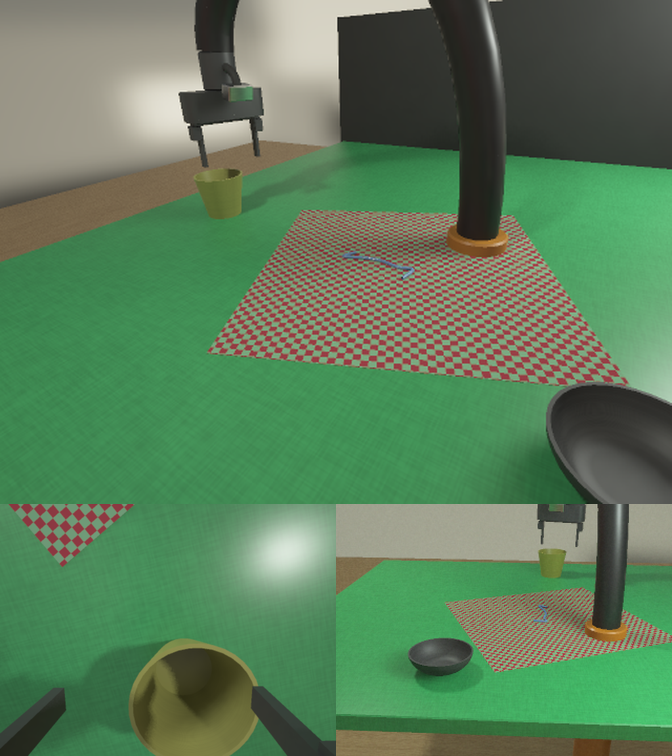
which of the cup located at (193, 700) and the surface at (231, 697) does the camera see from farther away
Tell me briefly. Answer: Probably the cup located at (193, 700).
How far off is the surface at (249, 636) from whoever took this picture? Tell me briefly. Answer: That's 21.9 cm.
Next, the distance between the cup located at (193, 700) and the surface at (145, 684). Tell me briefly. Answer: About 6.2 cm.
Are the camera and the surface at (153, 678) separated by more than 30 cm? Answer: no
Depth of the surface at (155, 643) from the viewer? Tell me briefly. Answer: 21.8 cm.
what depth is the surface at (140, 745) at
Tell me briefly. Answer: Somewhere near 23.7 cm.
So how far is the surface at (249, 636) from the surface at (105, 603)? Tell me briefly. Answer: Just about 15.1 cm.
